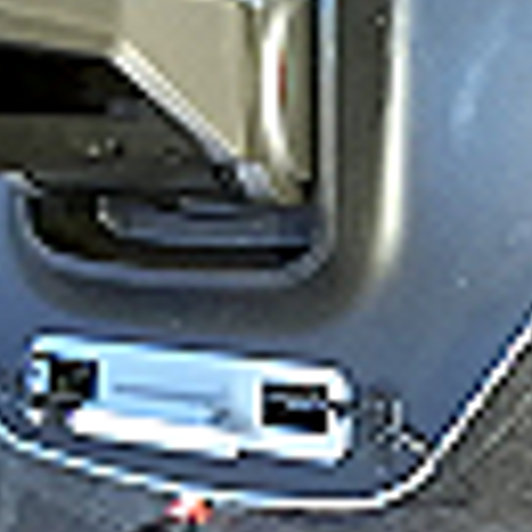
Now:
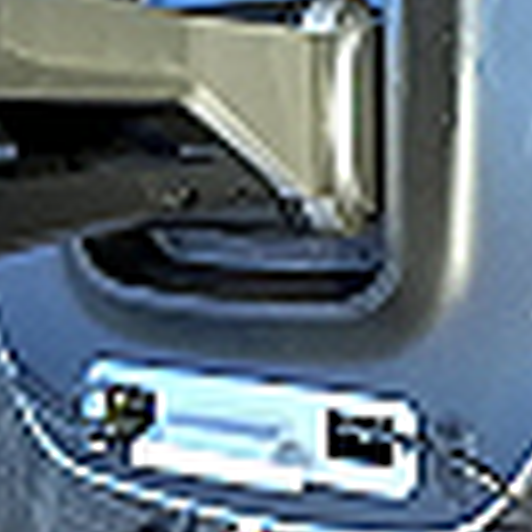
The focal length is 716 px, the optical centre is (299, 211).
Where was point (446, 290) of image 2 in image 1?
[378, 258]
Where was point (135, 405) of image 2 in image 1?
[77, 379]
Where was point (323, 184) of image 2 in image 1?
[256, 152]
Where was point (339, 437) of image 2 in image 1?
[273, 405]
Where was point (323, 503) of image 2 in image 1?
[258, 470]
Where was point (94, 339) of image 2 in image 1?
[36, 313]
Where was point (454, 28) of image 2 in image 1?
[387, 11]
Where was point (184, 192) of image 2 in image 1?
[110, 144]
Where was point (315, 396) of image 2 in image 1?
[250, 364]
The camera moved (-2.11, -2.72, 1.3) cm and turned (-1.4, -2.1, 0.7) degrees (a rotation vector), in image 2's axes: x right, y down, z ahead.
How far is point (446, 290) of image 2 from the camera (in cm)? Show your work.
Same point in image 1: (378, 258)
Lens distortion: small
With the camera's turn undone = (378, 258) rotated by (1.4, 2.1, -0.7) degrees = (405, 240)
Shift in y = 240 - 290 = -50 px
Pixels from centre = 240 - 211 = 29 px
Depth = (focal length · move down - pixels from centre · move ahead) / shift = (716 · (-2.72) - 29 · 1.3) / (-50) = (-1947.52 - 37.7) / (-50) = -1985.22 / (-50) = 39.7 cm
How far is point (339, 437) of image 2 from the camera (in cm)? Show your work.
Same point in image 1: (273, 405)
Lens distortion: small
With the camera's turn undone = (273, 405) rotated by (1.4, 2.1, -0.7) degrees = (302, 386)
Shift in y = 386 - 437 = -51 px
Pixels from centre = 386 - 211 = 175 px
Depth = (focal length · move down - pixels from centre · move ahead) / shift = (716 · (-2.72) - 175 · 1.3) / (-51) = (-1947.52 - 227.5) / (-51) = -2175.02 / (-51) = 42.6 cm
